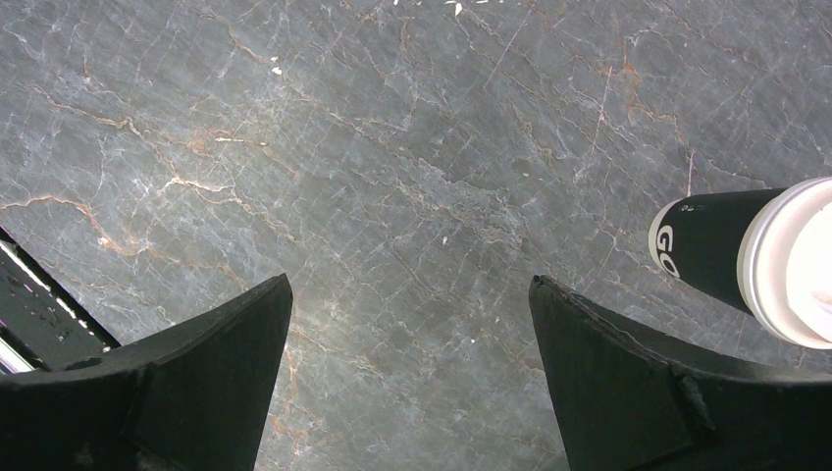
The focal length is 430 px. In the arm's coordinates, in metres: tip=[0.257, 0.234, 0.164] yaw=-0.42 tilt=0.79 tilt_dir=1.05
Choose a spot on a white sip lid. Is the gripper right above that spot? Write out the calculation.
White sip lid: pixel (784, 260)
Where the gripper would land: (390, 238)
Error right in the image ≈ 0.185 m
Error up in the image ≈ 0.000 m
Image right, in the arm's axes = (cos(yaw), sin(yaw)) = (cos(-0.42), sin(-0.42)) = (0.913, -0.408)
Image up, in the arm's axes = (-sin(yaw), cos(yaw)) = (0.408, 0.913)
Move = error right × image right + error up × image up = 0.185 × (0.913, -0.408) + 0.000 × (0.408, 0.913) = (0.169, -0.075) m
Target = tip + move = (0.257, 0.234) + (0.169, -0.075) = (0.426, 0.159) m
Distance to move = √(0.169² + (-0.075)²) = 0.185 m
Lined up (within 0.02 m)? 0.185 ≥ 0.02, so no
